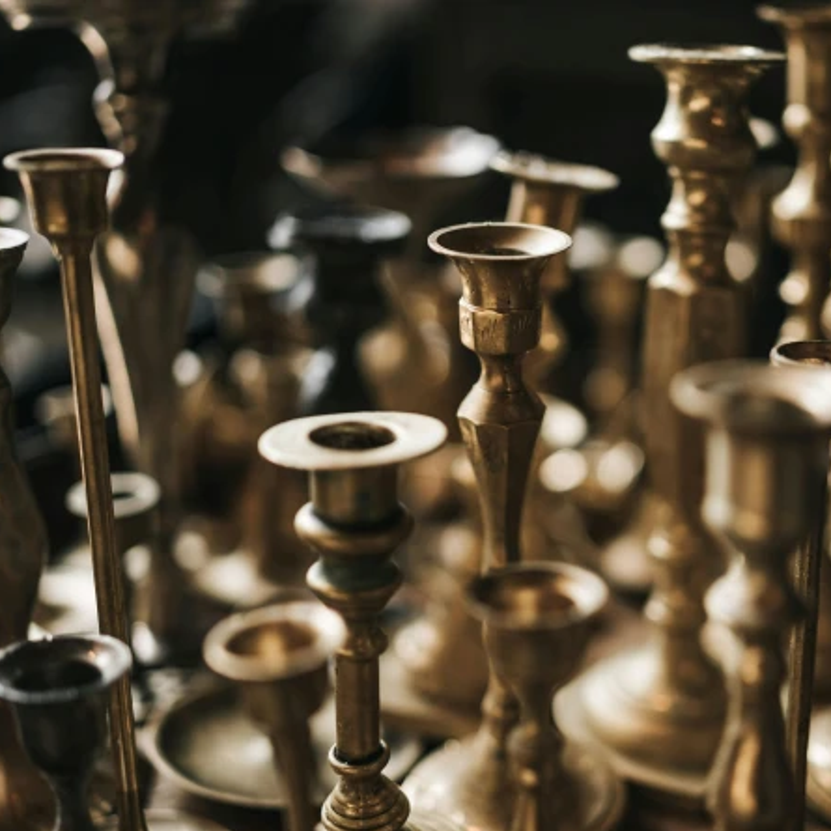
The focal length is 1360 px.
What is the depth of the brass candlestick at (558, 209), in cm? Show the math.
Edge pixels: (600, 167), (532, 382)
Actual span: about 13.8 cm
Span in pixels = sqrt((600 - 532)^2 + (382 - 167)^2) = 225 px
Distance = focal length * actual span / span in pixels = 1360 * 13.8 / 225 = 83.4 cm
